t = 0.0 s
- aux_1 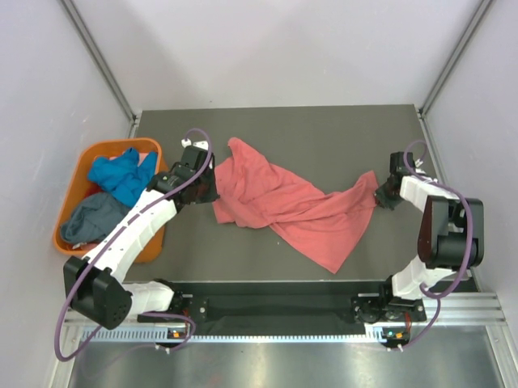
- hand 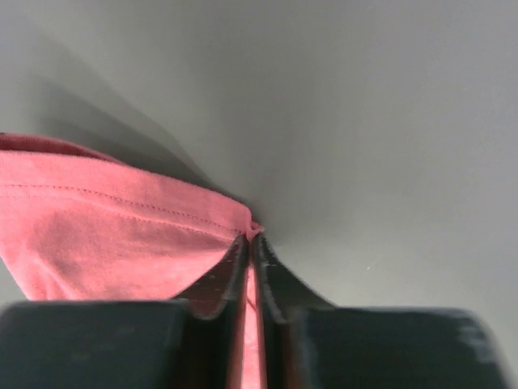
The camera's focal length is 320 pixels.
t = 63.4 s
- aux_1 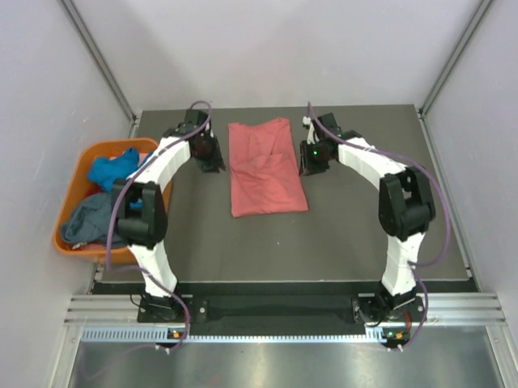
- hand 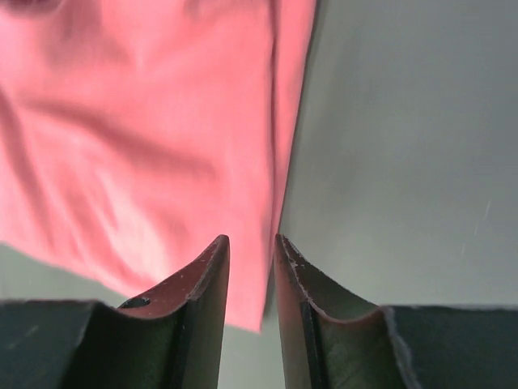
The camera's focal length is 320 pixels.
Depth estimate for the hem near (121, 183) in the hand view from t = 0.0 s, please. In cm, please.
13.0 cm
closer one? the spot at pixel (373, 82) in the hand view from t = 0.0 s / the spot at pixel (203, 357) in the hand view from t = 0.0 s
The spot at pixel (203, 357) in the hand view from t = 0.0 s
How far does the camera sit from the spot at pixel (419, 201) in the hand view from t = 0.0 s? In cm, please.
12.7 cm
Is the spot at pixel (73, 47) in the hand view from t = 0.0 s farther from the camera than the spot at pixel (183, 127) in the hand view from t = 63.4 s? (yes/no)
No
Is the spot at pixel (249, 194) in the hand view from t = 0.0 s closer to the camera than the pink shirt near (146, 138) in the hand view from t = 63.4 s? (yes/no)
Yes
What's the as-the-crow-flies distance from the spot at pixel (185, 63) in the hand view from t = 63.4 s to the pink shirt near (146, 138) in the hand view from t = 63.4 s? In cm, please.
6.0 cm
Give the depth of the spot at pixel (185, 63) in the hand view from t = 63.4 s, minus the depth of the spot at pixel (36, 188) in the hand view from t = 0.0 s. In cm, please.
5.6 cm
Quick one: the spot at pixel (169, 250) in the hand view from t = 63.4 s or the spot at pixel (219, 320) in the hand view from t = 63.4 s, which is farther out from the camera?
The spot at pixel (169, 250) in the hand view from t = 63.4 s
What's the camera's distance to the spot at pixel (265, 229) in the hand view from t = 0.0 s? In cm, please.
14.7 cm
